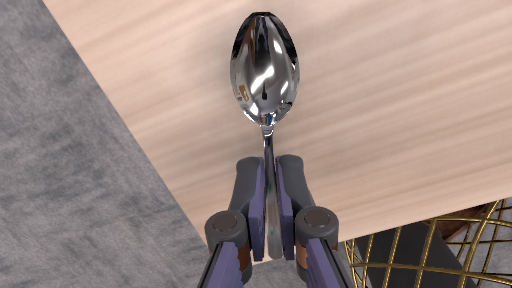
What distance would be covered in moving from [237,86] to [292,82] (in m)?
0.023

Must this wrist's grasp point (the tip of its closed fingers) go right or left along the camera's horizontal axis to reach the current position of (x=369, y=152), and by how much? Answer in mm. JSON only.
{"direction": "right", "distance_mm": 62}

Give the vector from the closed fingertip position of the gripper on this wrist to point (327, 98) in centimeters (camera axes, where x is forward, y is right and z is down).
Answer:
(2.5, 3.3, -4.8)

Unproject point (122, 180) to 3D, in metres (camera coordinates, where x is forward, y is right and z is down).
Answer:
(1.102, -0.516, 0.141)

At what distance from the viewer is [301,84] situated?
0.156 m

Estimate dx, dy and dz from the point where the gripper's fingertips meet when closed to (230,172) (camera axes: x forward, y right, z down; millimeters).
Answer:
(49, -24, -5)

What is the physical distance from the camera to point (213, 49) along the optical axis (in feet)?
0.490

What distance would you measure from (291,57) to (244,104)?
2.8 cm

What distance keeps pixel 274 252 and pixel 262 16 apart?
131mm

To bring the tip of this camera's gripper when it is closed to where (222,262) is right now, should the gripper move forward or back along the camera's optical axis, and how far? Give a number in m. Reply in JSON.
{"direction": "back", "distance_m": 0.048}

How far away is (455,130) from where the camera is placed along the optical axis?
0.165 metres

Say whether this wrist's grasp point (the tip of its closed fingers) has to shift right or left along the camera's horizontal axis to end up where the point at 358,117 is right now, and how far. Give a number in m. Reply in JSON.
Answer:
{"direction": "right", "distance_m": 0.052}

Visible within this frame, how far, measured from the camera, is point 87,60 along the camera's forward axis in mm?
154

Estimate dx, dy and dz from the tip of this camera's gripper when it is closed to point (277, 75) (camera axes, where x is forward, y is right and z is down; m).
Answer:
(-0.011, 0.002, -0.053)

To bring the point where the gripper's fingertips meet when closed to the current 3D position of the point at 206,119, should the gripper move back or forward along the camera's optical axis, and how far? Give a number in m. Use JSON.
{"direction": "forward", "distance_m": 0.033}

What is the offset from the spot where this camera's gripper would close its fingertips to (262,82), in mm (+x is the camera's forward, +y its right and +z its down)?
(-9, -4, -50)

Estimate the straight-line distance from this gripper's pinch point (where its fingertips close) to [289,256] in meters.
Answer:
0.031

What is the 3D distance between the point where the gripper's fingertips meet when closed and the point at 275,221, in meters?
0.032

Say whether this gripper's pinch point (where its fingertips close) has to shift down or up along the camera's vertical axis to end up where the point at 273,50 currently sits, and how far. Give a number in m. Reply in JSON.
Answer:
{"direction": "up", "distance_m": 0.062}

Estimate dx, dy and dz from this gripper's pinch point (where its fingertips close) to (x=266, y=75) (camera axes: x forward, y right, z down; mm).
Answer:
(-10, -3, -53)
